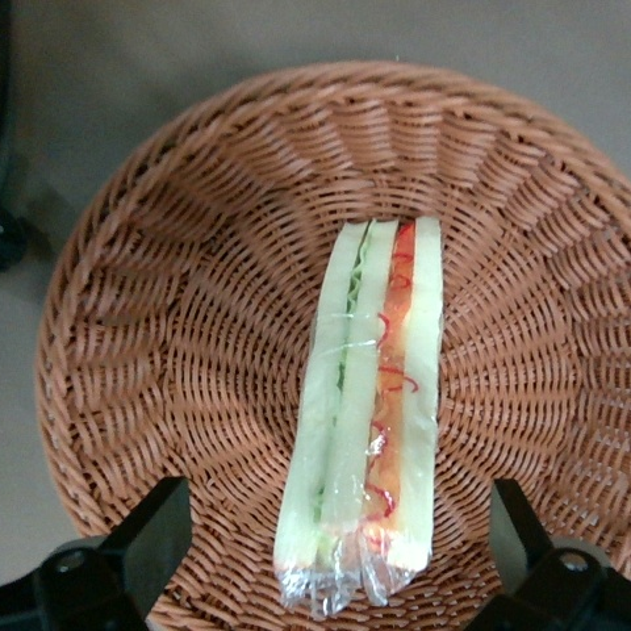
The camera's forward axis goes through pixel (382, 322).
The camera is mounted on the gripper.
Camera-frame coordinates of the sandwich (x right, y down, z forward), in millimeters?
(-5, 34, 176)
